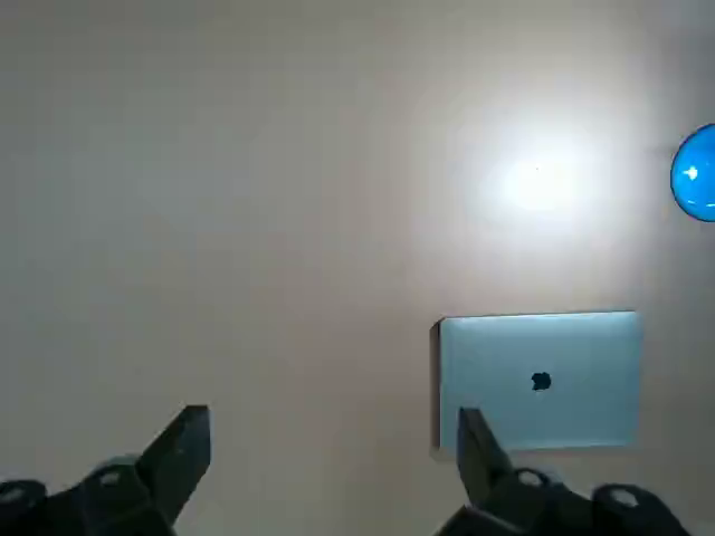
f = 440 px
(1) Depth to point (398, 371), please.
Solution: 64.2 cm
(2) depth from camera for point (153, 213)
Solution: 60.0 cm
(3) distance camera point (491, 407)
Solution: 64.0 cm
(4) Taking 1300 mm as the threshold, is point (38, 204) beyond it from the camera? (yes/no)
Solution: No
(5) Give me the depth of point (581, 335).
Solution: 63.1 cm
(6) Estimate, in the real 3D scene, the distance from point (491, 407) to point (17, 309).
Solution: 69.7 cm
